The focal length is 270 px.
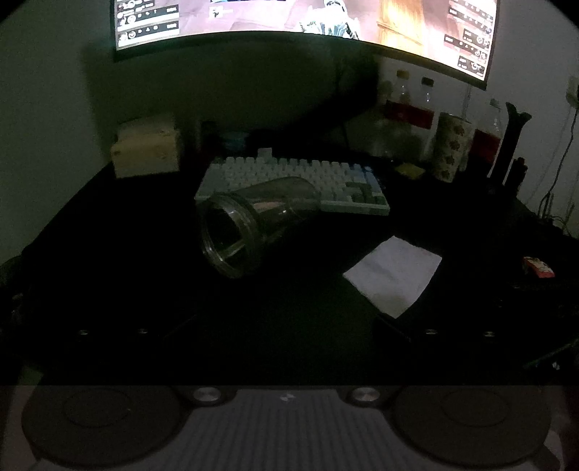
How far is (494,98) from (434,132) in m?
0.250

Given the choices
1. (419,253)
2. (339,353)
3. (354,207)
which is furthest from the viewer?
(354,207)

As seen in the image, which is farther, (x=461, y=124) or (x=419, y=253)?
(x=461, y=124)

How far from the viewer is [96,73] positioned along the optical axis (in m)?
0.461

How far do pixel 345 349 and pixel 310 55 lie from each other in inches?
23.42

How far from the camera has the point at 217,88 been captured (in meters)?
0.545

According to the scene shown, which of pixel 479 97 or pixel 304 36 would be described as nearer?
pixel 304 36

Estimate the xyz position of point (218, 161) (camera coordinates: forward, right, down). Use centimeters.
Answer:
(47.6, -12.6, -16.5)

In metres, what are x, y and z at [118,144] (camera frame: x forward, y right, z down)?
(0.446, -0.341, -0.215)

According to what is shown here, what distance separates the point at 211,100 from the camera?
0.563m

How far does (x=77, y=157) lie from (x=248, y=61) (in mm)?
567

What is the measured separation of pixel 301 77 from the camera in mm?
538

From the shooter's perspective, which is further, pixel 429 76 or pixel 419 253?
pixel 429 76

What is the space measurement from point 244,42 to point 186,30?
277 millimetres

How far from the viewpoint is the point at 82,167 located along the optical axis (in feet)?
2.052

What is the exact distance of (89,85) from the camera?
478 mm

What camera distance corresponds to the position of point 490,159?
48.1cm

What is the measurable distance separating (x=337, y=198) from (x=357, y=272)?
0.483 feet

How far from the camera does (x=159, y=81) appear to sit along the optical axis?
1.679 feet

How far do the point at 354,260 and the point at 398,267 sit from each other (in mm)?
59

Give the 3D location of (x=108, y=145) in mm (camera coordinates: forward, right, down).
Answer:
(599, -495, -291)

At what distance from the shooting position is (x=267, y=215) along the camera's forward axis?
28.0 cm

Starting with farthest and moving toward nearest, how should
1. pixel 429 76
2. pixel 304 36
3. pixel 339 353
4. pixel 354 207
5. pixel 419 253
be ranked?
1. pixel 429 76
2. pixel 354 207
3. pixel 419 253
4. pixel 304 36
5. pixel 339 353
